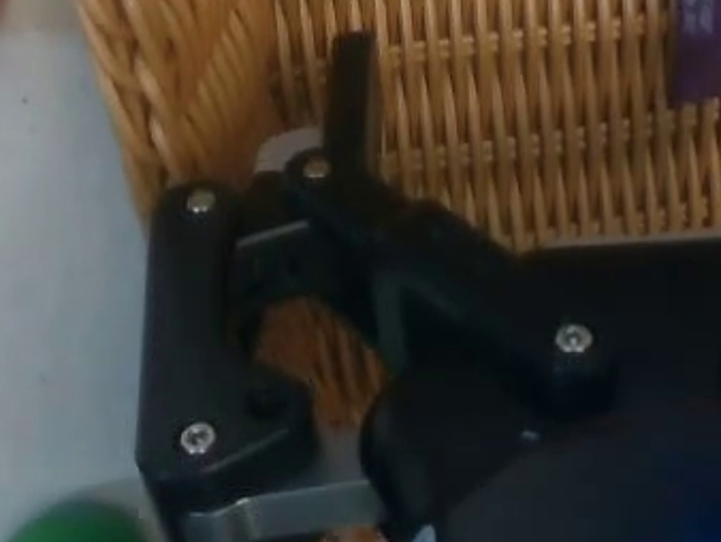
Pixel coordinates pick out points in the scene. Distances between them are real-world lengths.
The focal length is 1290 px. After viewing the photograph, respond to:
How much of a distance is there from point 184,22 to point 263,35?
45 mm

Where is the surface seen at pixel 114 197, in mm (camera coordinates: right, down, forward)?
(-59, -18, 315)

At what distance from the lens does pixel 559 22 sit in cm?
28.7

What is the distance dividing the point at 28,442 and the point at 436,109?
0.473 ft

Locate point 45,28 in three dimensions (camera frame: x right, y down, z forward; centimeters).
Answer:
(-7.0, -5.4, 29.1)

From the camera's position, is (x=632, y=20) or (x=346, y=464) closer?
(x=346, y=464)

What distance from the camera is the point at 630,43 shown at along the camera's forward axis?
291 millimetres

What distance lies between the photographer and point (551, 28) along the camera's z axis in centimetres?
28.8

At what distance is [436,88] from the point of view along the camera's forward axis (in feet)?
0.960

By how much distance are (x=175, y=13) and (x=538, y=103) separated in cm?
9.9

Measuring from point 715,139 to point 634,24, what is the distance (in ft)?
0.126

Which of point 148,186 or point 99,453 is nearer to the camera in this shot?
point 148,186

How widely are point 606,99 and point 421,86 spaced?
44 mm

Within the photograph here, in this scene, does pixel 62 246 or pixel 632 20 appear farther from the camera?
pixel 62 246

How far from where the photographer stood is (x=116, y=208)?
317mm

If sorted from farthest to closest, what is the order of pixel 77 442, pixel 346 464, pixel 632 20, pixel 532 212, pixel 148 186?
pixel 77 442, pixel 532 212, pixel 632 20, pixel 148 186, pixel 346 464

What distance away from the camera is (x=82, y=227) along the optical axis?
319mm

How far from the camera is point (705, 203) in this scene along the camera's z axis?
0.317 metres

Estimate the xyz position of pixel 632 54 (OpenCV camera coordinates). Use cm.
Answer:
(6.2, -4.9, 29.3)

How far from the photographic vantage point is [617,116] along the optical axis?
301 mm

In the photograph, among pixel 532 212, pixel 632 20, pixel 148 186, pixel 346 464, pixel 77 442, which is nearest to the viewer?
pixel 346 464

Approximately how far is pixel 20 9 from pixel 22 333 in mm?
86

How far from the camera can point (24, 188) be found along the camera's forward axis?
31.2 cm
